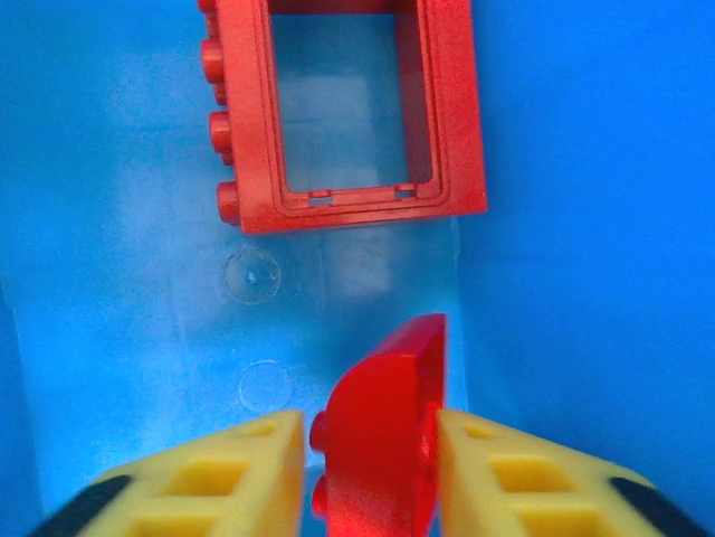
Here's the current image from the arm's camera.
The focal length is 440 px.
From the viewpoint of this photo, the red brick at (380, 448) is 8.5 centimeters away.
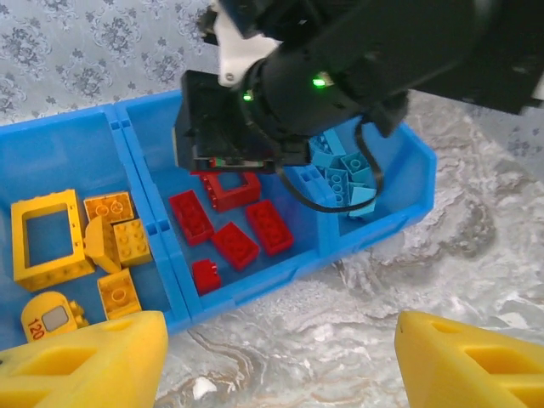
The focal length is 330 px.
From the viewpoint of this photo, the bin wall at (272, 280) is 33.2 centimeters away.
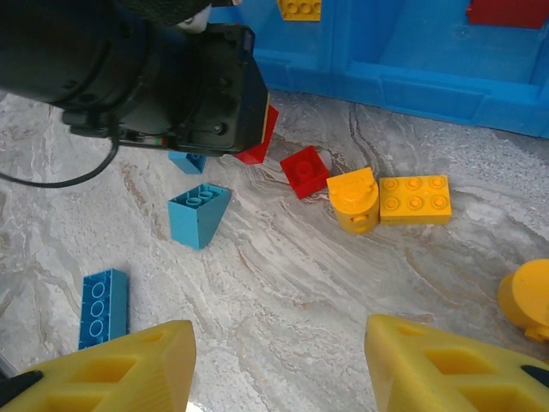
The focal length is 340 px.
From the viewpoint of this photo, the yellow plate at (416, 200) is 23.9 centimeters away.
